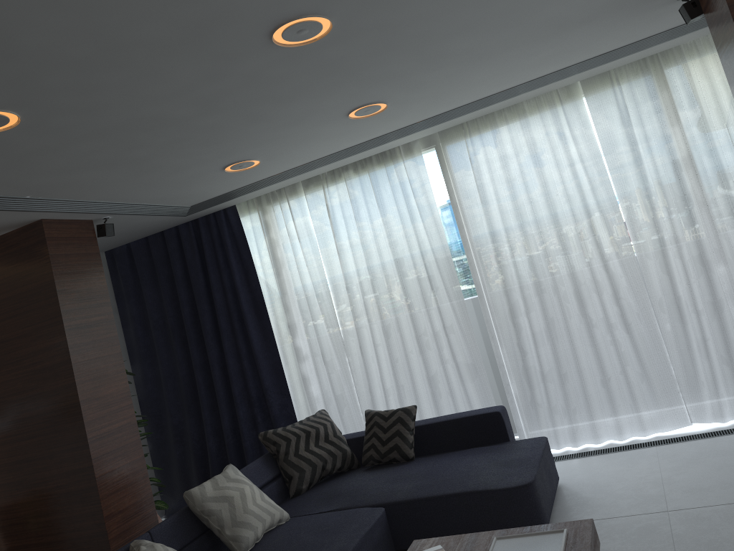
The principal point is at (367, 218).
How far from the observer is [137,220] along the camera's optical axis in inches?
205

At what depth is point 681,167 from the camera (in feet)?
14.3

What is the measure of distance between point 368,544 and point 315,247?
266 cm

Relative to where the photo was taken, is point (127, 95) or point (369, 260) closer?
point (127, 95)

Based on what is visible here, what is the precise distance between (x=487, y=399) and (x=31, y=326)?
3347 millimetres

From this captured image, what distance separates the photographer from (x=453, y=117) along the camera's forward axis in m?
4.61

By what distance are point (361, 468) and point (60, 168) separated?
2806 mm

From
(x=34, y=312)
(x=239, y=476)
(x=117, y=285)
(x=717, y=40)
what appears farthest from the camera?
(x=117, y=285)

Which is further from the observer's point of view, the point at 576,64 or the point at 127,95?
the point at 576,64

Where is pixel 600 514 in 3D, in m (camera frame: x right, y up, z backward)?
(1.26, -1.60, -3.42)

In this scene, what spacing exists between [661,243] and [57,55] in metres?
3.86

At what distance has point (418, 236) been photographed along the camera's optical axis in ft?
16.7

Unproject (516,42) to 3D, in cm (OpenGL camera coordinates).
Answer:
(80, 95, -340)

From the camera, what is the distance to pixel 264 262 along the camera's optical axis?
5647 mm

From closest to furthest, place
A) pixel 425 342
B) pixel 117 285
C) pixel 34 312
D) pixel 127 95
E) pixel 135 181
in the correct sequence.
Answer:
pixel 127 95, pixel 135 181, pixel 34 312, pixel 425 342, pixel 117 285

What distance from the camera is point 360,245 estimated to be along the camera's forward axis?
5.35 m

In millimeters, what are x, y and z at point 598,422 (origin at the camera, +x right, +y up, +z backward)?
(1668, -1461, -4555)

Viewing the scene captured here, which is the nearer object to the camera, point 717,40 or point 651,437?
point 717,40

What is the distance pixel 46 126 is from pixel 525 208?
3.30 metres

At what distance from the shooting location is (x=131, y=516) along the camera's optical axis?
4.30 m

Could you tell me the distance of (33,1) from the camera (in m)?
1.88

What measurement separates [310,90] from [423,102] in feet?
3.41

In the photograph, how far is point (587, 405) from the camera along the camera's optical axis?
4.57 metres
